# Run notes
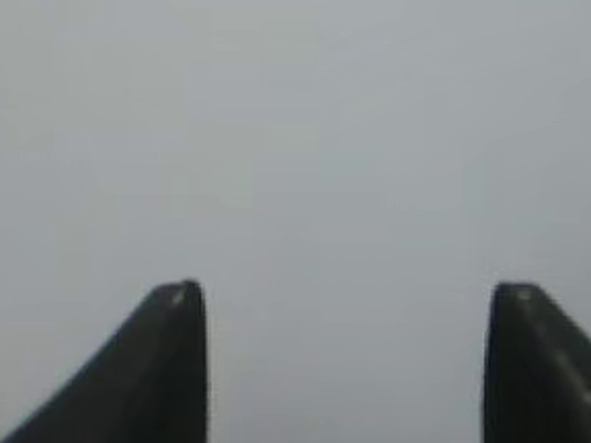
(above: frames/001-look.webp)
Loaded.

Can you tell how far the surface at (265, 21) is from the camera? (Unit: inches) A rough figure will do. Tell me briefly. Maybe 17 in.
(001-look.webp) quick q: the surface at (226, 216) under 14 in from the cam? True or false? False.
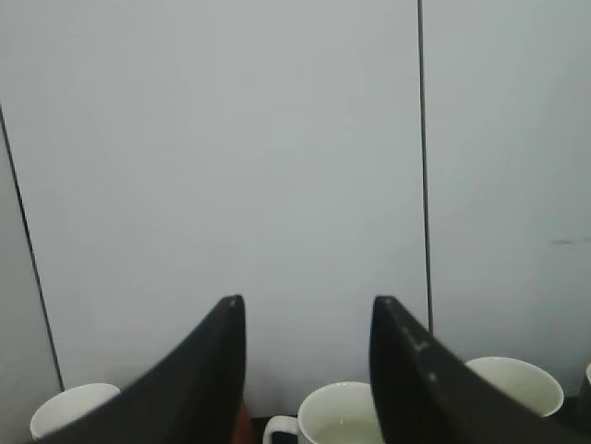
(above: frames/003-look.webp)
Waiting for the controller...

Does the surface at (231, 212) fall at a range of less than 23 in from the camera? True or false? True.
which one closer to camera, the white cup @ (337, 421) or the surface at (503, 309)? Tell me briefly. Closer: the white cup @ (337, 421)
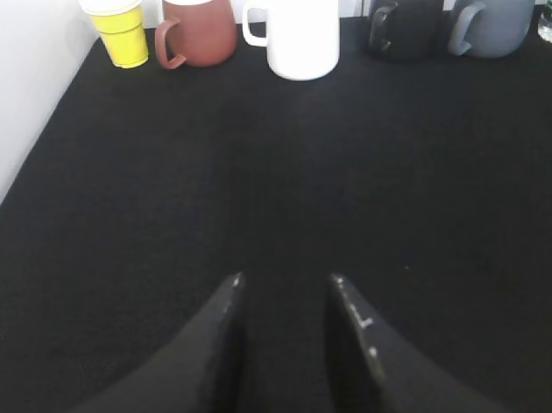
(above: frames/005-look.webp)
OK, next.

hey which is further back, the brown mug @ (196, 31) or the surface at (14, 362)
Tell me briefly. The more distant is the brown mug @ (196, 31).
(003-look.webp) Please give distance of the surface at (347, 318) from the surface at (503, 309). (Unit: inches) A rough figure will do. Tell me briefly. About 6 in, straight-line.
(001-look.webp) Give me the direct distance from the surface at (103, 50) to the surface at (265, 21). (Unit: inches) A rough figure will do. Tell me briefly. The distance is about 3 in.
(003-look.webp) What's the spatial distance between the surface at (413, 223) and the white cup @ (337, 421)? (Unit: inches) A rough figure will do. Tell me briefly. Approximately 8 in.
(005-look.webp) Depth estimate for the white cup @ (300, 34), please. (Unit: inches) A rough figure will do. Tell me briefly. Around 19 in.
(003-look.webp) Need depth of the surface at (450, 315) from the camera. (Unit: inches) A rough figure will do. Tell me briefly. That's 19 in.
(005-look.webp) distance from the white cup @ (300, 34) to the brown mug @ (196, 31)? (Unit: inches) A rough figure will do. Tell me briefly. Looks like 5 in.
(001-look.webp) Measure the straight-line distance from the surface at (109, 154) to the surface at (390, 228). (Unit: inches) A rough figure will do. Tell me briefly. Approximately 5 in.
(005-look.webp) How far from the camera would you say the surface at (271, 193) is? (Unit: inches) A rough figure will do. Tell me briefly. Somewhere near 15 in.
